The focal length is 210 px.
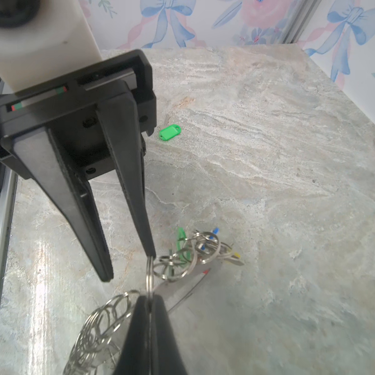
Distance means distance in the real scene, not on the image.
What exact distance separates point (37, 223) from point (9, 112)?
0.208 metres

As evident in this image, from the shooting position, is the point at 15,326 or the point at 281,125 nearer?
the point at 15,326

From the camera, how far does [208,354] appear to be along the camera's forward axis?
236 millimetres

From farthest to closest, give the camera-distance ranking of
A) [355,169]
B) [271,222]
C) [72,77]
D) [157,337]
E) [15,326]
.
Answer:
[355,169]
[271,222]
[15,326]
[72,77]
[157,337]

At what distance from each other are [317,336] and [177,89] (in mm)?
440

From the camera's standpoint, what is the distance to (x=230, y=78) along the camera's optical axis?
0.520 metres

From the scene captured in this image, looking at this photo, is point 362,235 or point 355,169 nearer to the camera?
point 362,235

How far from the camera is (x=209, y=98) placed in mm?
465

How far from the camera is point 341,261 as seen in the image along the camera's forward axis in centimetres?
33.6

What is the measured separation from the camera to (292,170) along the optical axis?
0.407m

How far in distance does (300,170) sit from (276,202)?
0.297ft

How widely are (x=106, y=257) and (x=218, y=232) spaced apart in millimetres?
225

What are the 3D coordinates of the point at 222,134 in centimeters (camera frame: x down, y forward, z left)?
(-9.3, 41.6, -6.1)

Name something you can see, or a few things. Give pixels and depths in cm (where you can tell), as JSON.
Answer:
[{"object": "single wire ring", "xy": [150, 276]}, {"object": "counter", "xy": [287, 163], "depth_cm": 41.4}]

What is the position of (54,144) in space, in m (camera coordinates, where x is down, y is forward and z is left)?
(-0.021, 0.096, 0.067)

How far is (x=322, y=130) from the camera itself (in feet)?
1.579

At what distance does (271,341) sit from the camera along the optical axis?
0.260 meters

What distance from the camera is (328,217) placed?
0.370 metres
